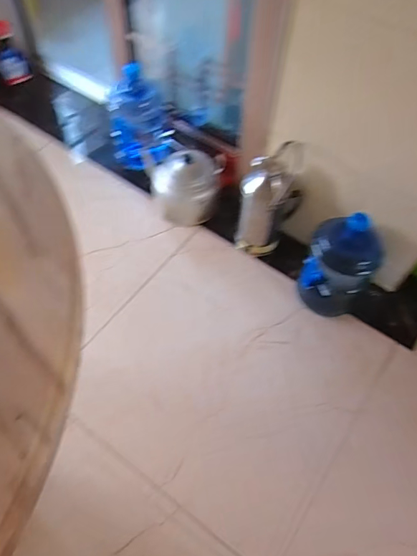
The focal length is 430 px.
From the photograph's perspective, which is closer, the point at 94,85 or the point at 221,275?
the point at 221,275

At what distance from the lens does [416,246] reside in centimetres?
132.0

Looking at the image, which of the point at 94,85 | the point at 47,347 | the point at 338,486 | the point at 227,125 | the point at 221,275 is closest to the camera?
the point at 47,347

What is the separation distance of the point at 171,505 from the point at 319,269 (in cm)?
77.0

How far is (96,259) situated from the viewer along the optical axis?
150.1 centimetres

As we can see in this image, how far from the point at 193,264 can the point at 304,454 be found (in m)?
0.712

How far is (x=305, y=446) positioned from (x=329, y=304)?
1.452ft

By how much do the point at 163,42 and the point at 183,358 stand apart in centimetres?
114.4

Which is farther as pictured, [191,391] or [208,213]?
[208,213]

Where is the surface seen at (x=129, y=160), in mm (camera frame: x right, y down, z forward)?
(-318, -474, 1743)

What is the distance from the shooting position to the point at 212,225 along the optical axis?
1762 mm

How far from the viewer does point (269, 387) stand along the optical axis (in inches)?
52.09

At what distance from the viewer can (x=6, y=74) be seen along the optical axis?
194.5 centimetres

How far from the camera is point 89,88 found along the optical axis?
2.179 m

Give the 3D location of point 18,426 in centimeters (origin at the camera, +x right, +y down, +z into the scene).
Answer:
(-22.7, 17.8, 52.0)

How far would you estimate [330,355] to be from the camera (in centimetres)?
136.4

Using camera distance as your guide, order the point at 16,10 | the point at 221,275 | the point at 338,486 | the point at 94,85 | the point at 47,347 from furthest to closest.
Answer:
the point at 94,85 > the point at 16,10 > the point at 221,275 > the point at 338,486 > the point at 47,347

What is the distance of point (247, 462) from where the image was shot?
1.225 metres

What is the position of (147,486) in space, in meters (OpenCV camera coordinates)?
(-0.160, 0.553, 1.149)

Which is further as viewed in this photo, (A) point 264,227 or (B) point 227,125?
(B) point 227,125

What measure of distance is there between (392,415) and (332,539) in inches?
20.49

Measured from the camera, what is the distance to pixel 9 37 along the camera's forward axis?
1834 mm

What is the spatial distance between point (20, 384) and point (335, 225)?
940mm
